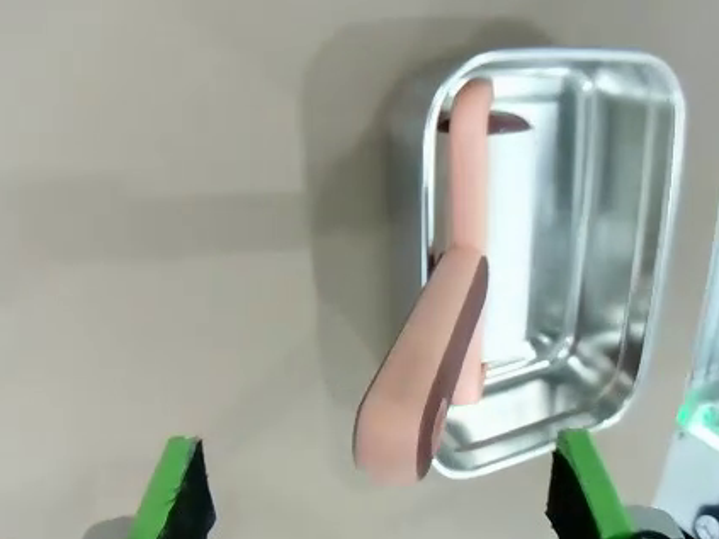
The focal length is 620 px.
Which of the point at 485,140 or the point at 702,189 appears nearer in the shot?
the point at 485,140

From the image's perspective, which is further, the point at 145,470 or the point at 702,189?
the point at 702,189

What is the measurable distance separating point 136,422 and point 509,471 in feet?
0.743

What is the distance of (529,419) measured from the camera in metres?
0.299

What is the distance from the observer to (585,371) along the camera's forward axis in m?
0.316

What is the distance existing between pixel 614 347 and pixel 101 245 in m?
0.251

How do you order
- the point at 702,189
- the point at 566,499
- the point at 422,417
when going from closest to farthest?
the point at 566,499 < the point at 422,417 < the point at 702,189

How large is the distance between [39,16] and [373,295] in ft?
0.608

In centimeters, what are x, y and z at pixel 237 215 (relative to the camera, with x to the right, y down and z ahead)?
(-5.0, -2.2, 24.7)

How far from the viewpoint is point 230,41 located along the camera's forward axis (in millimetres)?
221

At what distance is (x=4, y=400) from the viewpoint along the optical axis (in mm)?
235

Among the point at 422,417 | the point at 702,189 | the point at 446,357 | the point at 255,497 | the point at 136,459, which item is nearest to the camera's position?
the point at 422,417

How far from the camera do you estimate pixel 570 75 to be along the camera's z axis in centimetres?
27.0

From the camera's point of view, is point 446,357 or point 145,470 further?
point 145,470

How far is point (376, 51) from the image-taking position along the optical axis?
243 millimetres

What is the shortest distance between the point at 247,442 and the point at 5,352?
121mm

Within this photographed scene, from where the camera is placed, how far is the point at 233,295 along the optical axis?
25.8 centimetres

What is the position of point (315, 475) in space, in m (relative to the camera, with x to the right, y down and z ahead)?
(-0.023, 0.107, 0.308)

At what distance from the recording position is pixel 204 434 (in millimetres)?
276

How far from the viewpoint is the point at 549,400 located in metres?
0.308

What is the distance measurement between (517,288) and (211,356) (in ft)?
0.513

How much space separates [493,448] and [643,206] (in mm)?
135

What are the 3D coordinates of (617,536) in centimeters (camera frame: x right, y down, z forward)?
(4.6, 4.7, 9.6)
